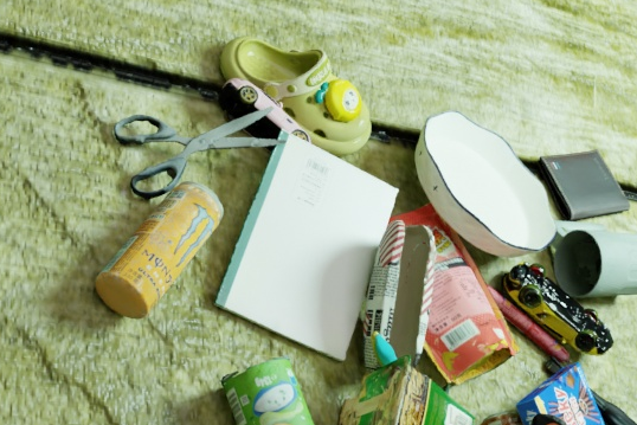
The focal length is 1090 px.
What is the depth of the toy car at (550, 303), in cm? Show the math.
Edges: (509, 269), (608, 350)
Real size ≈ 15.2 cm
Size in the image = √((608 − 509)² + (350 − 269)²) = 128 px
Distance = focal length × real size ÷ size in the image = 1090 × 15.2 ÷ 128 = 129.4 cm
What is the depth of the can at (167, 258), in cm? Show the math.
Edges: (213, 191), (112, 310)
Real size ≈ 15.1 cm
Size in the image = √((213 − 112)² + (310 − 191)²) = 156 px
Distance = focal length × real size ÷ size in the image = 1090 × 15.1 ÷ 156 = 105.5 cm
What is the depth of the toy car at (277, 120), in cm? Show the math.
Edges: (229, 79), (310, 141)
Real size ≈ 11.1 cm
Size in the image = √((310 − 229)² + (141 − 79)²) = 102 px
Distance = focal length × real size ÷ size in the image = 1090 × 11.1 ÷ 102 = 118.6 cm
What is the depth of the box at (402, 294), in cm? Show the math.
Edges: (396, 218), (374, 368)
Real size ≈ 15.8 cm
Size in the image = √((396 − 374)² + (368 − 218)²) = 152 px
Distance = focal length × real size ÷ size in the image = 1090 × 15.8 ÷ 152 = 113.3 cm
